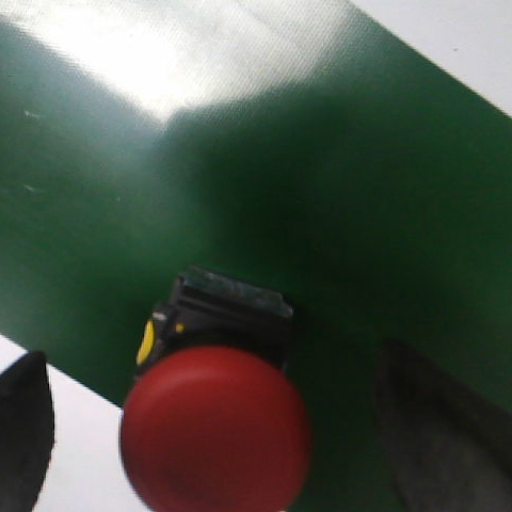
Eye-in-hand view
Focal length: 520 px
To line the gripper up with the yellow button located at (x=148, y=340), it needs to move 1.6 cm to the left.
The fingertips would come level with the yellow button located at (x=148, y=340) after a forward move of 1.2 cm.
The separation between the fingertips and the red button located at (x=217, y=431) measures 2.1 cm.
